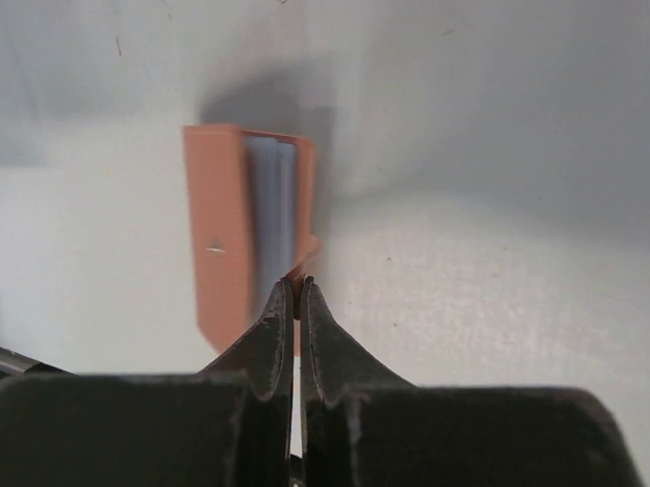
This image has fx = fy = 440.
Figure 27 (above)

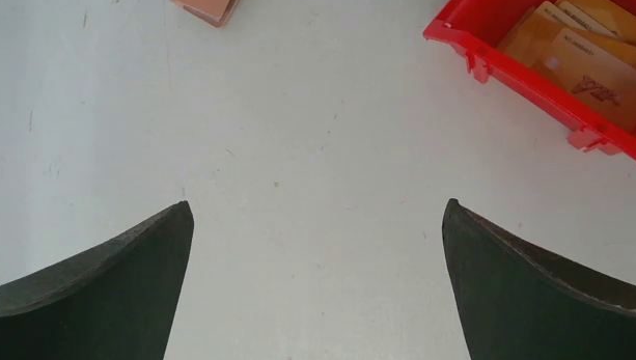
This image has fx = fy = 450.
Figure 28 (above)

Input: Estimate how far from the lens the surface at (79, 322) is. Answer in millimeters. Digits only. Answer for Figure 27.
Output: 320
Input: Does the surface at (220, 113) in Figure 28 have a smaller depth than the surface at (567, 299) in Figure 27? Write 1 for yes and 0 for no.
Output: 0
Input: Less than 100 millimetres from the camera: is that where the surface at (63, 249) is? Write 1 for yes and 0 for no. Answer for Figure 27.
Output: 0
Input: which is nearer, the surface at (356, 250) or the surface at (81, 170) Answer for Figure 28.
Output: surface at (356, 250)
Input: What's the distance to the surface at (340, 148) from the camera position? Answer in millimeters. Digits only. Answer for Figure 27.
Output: 201
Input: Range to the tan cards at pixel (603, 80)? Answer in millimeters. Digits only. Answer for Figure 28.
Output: 331
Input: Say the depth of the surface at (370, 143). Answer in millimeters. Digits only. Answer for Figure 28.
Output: 402
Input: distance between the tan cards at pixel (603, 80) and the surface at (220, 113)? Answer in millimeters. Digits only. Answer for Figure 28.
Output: 338
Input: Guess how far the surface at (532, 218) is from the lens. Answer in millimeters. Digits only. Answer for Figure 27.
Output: 177
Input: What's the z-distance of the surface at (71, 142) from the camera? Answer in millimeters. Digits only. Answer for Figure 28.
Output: 518
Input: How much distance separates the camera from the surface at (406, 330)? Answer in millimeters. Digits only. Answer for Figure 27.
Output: 212
